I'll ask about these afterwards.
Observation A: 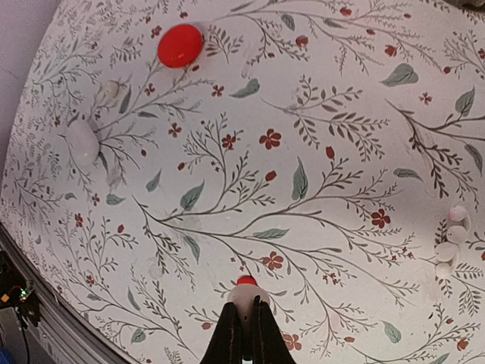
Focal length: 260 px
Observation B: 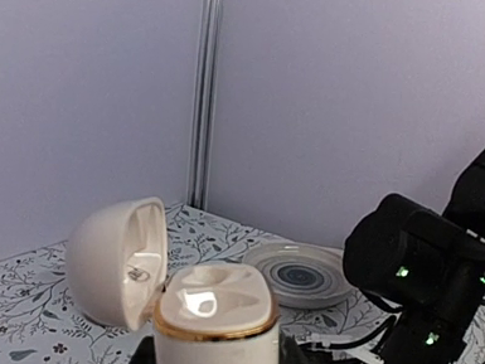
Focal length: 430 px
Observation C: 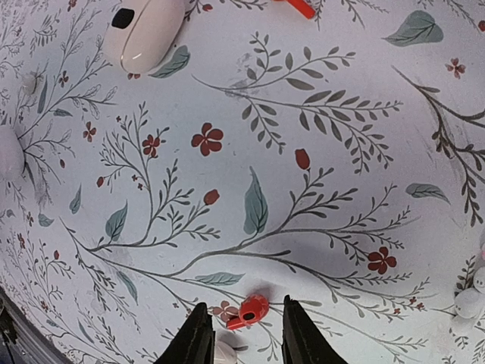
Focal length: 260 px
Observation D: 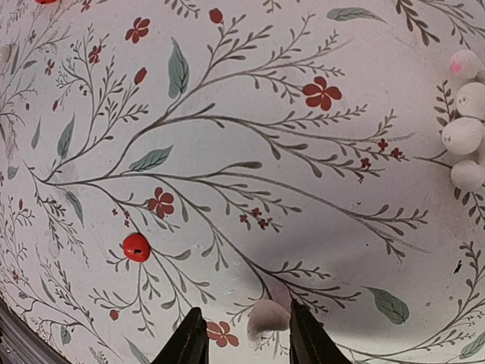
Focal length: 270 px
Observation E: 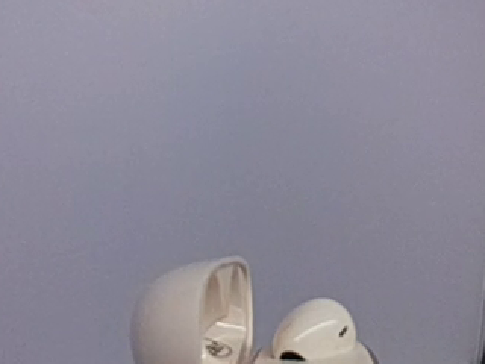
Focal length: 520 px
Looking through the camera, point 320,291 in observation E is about seven hundred forty-seven millimetres away.
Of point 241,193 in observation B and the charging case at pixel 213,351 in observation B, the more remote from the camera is point 241,193 in observation B.
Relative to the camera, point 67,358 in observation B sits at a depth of four hundred twenty-nine millimetres.
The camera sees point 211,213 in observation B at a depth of nine hundred eighty-two millimetres.
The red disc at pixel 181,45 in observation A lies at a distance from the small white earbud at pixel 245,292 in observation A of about two hundred twenty-six millimetres.
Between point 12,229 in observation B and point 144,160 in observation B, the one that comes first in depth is point 12,229 in observation B.
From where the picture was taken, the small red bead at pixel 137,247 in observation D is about one hundred twenty-eight millimetres away.
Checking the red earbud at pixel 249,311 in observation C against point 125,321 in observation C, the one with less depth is the red earbud at pixel 249,311 in observation C.
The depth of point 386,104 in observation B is seven hundred twenty-seven millimetres.
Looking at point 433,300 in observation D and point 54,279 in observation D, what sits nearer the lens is point 433,300 in observation D.
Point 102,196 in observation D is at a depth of one hundred forty millimetres.
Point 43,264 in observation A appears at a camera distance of three hundred twelve millimetres.
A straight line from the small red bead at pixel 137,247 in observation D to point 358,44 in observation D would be one hundred forty millimetres long.
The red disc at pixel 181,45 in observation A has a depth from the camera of two hundred twenty-four millimetres.
